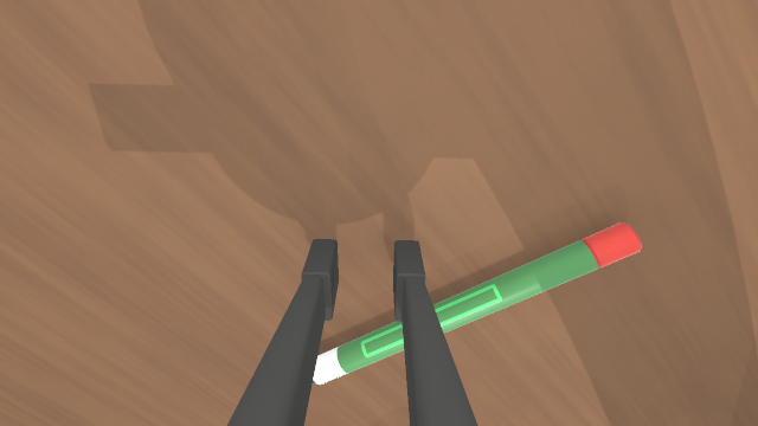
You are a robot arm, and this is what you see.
**Question:** Tell me the end-effector-frame translation to the surface at 241,37. Give it in inches. Round it.
**Answer:** Left 1 inch, up 3 inches, forward 0 inches

**Question:** Tell me the end-effector-frame translation to the surface at 210,232. Give it in inches. Round it.
**Answer:** Left 2 inches, up 0 inches, forward 0 inches

**Question:** Tell me the end-effector-frame translation to the surface at 71,199. Give it in inches. Round it.
**Answer:** Left 4 inches, up 1 inch, forward 0 inches

